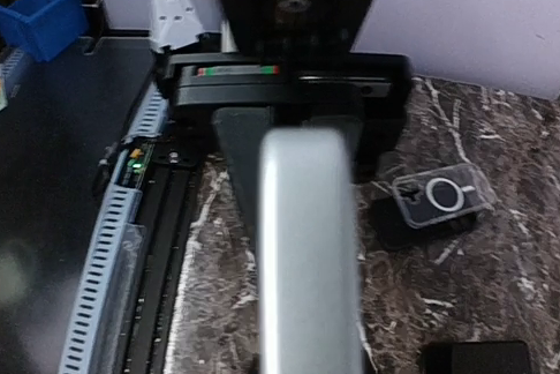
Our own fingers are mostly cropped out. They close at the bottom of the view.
Prompt: Please state the horizontal and vertical adjustment that aligns the gripper's axis with the phone located at (505, 364). In millimeters, please.
Response: 239 to the right; 301 down

Prompt: How far ahead of the fingertips is the phone located at (505, 364), measured along the gripper's pointing direction, in millimeters?
Response: 199

